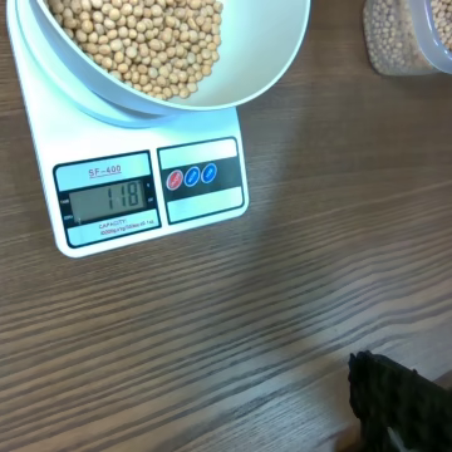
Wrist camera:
Are you pointing at the display at pixel [104, 201] closely enough that the miss is under 0.026 meters? Yes or no?
no
Move the end effector until it points at the container at pixel [409, 52] — how far in each direction, sideways and vertical in m? Digits only. Count left and up as positive.
[-0.209, +0.054]
how much do we translate the arm in the plane at right angles to the fingers to target the white bowl at pixel [264, 25]
(in m) Digits only. Count left and up as positive.
[-0.059, +0.074]
Report the distance the display at pixel [104, 201] lies ahead of the fingertips along the gripper's heading. (in m) Digits only.
0.182
How far does the hand need to go straight ahead to be even with the scale at pixel [143, 171] in m? Digits only.
0.200
Q: lateral offset of the scale at pixel [143, 171] from the end effector's fingertips. (in m) Digits only. Count left as positive.
+0.020
